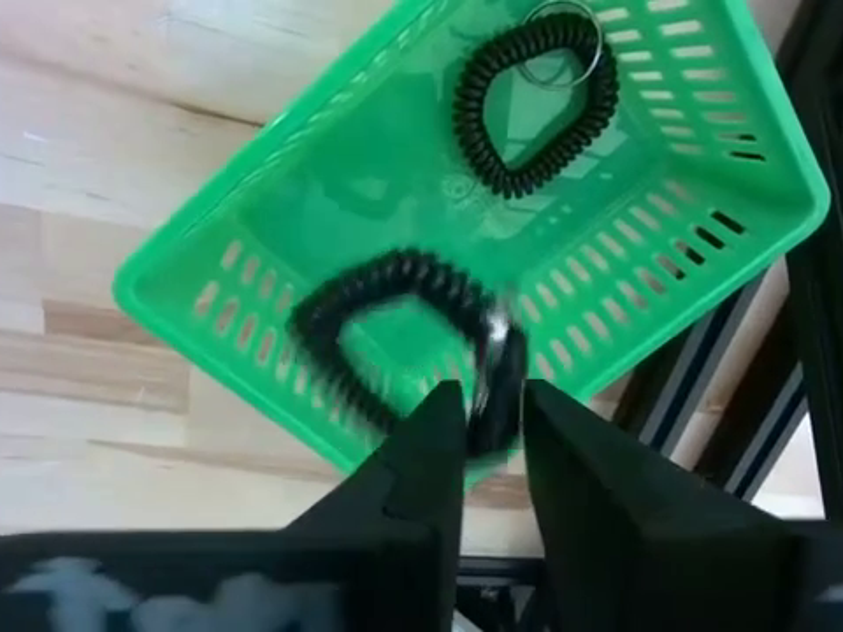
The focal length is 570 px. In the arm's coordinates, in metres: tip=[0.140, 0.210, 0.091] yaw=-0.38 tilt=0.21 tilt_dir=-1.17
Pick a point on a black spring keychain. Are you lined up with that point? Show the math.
Black spring keychain: at (554, 32)
Where the gripper would land: (437, 227)
Offset right in the picture ≈ 0.034 m
Offset up in the picture ≈ 0.061 m
Picture right, in the arm's axes = (cos(yaw), sin(yaw)) = (cos(-0.38), sin(-0.38)) = (0.929, -0.371)
Picture up, in the arm's axes = (-sin(yaw), cos(yaw)) = (0.371, 0.929)
Move = offset right * picture right + offset up * picture up = 0.034 * (0.929, -0.371) + 0.061 * (0.371, 0.929) = (0.054, 0.044) m
New position = tip + move = (0.140, 0.210) + (0.054, 0.044) = (0.194, 0.254) m
Distance to move = sqrt(0.054^2 + 0.044^2) = 0.070 m
Lined up (within 0.02 m)? 0.070 >= 0.02, so no
